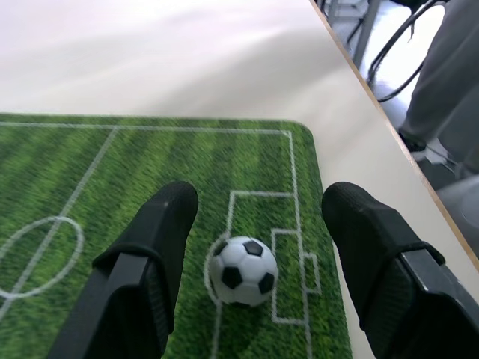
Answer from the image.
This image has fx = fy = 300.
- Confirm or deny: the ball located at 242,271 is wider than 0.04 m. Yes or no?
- no
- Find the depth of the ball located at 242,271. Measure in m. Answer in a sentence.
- From the lens, the ball located at 242,271 is about 0.099 m away.
